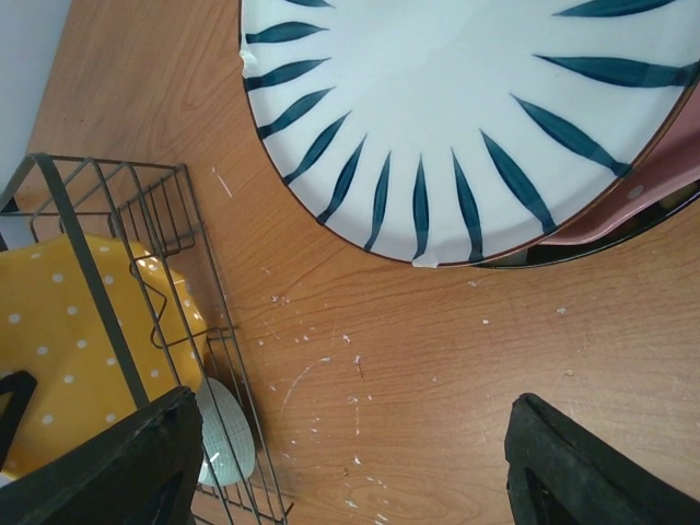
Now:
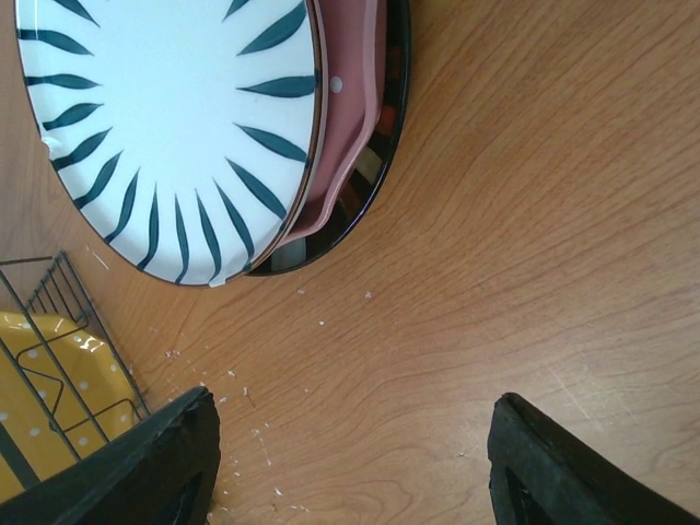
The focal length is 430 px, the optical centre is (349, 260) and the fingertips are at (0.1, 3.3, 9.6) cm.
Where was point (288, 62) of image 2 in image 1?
[632, 42]
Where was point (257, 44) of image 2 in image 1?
[592, 8]
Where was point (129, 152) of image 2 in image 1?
[343, 91]
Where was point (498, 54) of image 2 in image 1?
out of view
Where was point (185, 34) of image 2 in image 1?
out of view
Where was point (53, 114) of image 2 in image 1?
[258, 26]
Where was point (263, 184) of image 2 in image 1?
[522, 172]
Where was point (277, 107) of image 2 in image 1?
[587, 91]
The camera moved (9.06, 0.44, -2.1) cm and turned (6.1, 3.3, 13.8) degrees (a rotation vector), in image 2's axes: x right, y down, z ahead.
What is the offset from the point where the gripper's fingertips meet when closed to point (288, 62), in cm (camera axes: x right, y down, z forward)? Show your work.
Same point in image 1: (632, 42)
Lens distortion: small
Without the rotation = (632, 42) rotated by (-6.1, -3.3, -13.8) degrees = (535, 50)
Shift in x = 535 − 288 = 247 px
Pixels from centre = 535 − 349 = 186 px
Depth = (focal length × move right − pixels from centre × move ahead) / shift = (430 × 9.06 − 186 × (-2.1)) / 247 = (3895.8 − (-390.6)) / 247 = 4286.4 / 247 = 17.4 cm
Right of the camera = (x − centre x) × depth / focal length = (288 − 349) × 17.4 / 430 = -2.5 cm
Down from the camera = (y − centre y) × depth / focal length = (62 − 260) × 17.4 / 430 = -8.0 cm
From the fingertips = (right, down, depth) − fingertips = (-2.5, -8.0, 17.4) − (0.1, 3.3, 9.6) = (-2.6, -11.3, 7.8) cm
Is that point where the fingertips would close? no
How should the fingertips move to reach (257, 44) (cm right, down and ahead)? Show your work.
Same point in image 1: (592, 8)
Lens distortion: small
Without the rotation = (592, 8) rotated by (-6.1, -3.3, -13.8) degrees = (492, 29)
Shift in x = 492 − 257 = 235 px
Pixels from centre = 492 − 349 = 143 px
Depth = (focal length × move right − pixels from centre × move ahead) / shift = (430 × 9.06 − 143 × (-2.1)) / 235 = (3895.8 − (-300.3)) / 235 = 4196.1 / 235 = 17.9 cm
Right of the camera = (x − centre x) × depth / focal length = (257 − 349) × 17.9 / 430 = -3.8 cm
Down from the camera = (y − centre y) × depth / focal length = (44 − 260) × 17.9 / 430 = -9.0 cm
From the fingertips = (right, down, depth) − fingertips = (-3.8, -9.0, 17.9) − (0.1, 3.3, 9.6) = (-3.9, -12.3, 8.3) cm
Is that point where the fingertips would close? no
